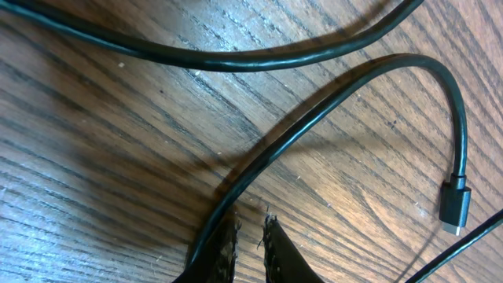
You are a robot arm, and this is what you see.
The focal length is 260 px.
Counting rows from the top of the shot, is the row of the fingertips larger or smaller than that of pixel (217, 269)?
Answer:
smaller
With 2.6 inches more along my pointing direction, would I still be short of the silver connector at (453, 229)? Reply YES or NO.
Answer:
NO
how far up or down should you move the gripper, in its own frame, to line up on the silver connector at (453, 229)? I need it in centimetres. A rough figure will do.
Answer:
down 4 centimetres
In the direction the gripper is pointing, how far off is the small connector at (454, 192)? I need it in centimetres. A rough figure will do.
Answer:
about 4 centimetres
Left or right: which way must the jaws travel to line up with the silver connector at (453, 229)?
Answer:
right
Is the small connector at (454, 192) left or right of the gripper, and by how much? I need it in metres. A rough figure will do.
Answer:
right 0.11 metres
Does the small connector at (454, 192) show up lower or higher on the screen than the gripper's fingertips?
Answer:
higher
